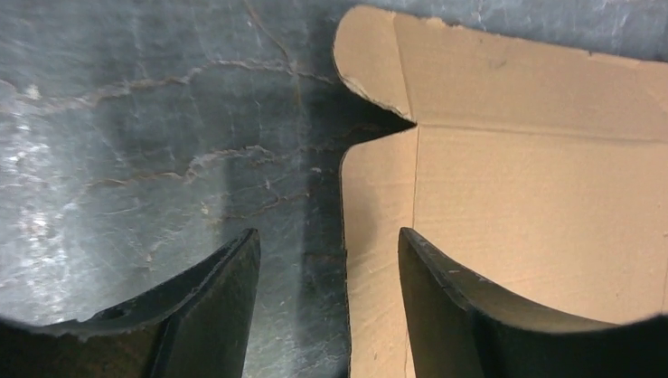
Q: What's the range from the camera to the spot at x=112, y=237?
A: From where the picture was taken, the spot at x=112, y=237 is about 16.8 cm away.
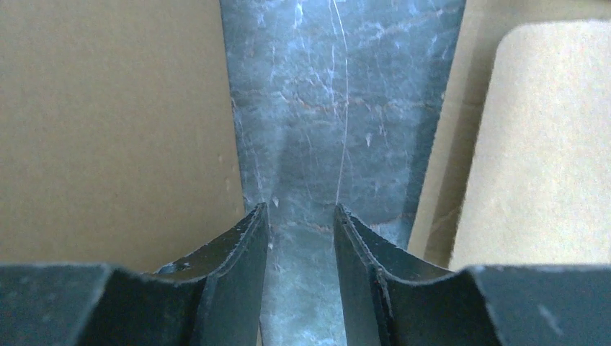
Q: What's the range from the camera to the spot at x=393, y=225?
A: From where the picture was taken, the spot at x=393, y=225 is about 14.5 cm away.
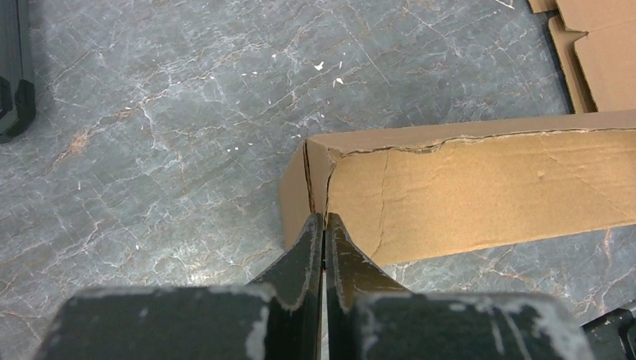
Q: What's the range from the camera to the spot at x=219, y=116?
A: From where the picture was taken, the spot at x=219, y=116 is about 33.7 cm away.
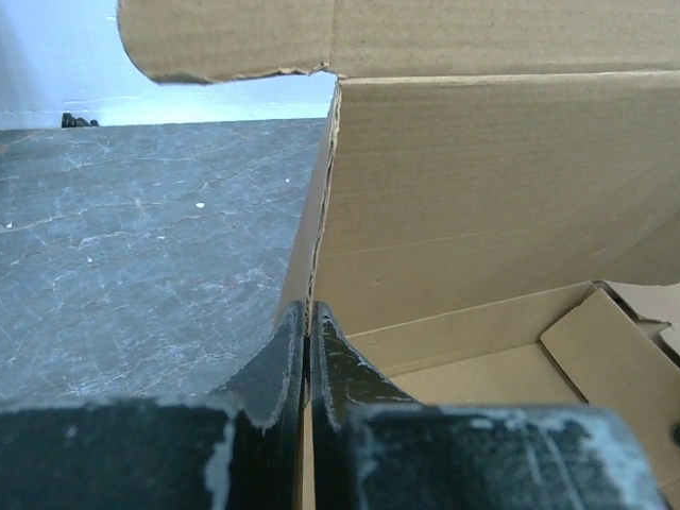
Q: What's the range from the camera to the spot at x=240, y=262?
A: From where the picture was taken, the spot at x=240, y=262 is about 38.5 cm away.
